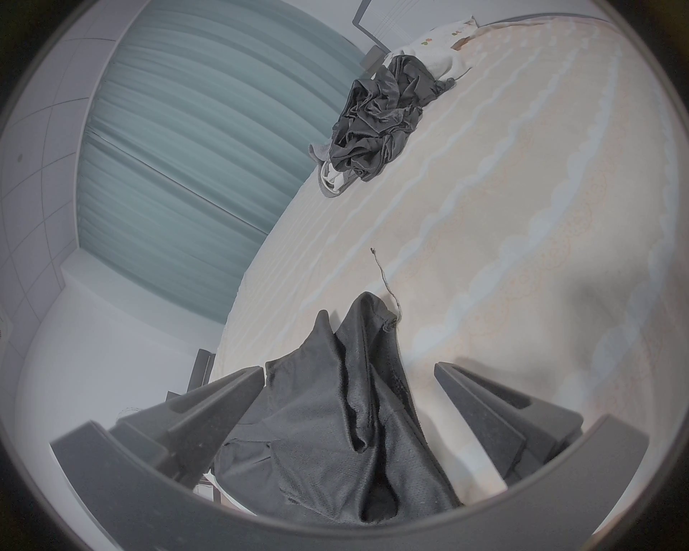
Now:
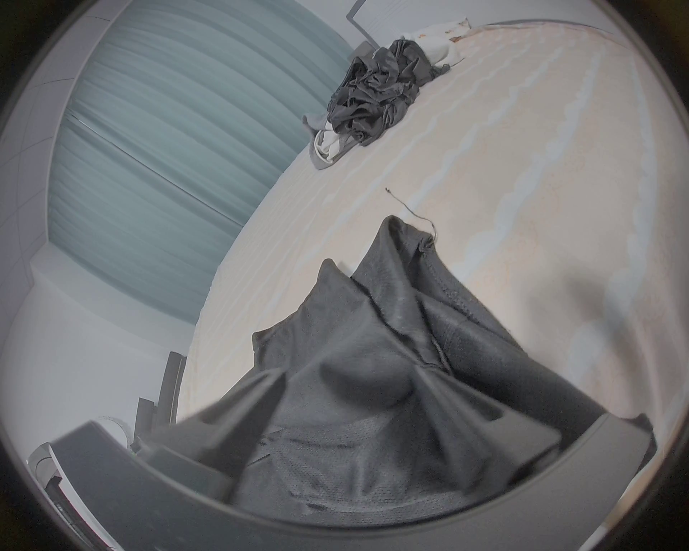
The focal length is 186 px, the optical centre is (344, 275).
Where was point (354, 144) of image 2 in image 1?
[357, 176]
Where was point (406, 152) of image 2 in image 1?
[395, 204]
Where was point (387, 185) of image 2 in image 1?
[373, 243]
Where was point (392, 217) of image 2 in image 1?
[366, 293]
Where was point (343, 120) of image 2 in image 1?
[342, 159]
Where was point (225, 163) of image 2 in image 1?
[248, 175]
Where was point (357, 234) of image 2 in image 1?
[344, 291]
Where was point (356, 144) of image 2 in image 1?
[358, 178]
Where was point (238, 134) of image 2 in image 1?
[258, 147]
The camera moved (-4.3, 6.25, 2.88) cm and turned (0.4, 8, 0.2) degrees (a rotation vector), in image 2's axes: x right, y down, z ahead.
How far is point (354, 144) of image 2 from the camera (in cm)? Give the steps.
Match in image 1: (357, 176)
Lens distortion: too large to triangulate
Depth ≈ 33.3 cm
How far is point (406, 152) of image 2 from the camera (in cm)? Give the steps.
Match in image 1: (395, 204)
Lens distortion: too large to triangulate
Depth ≈ 19.4 cm
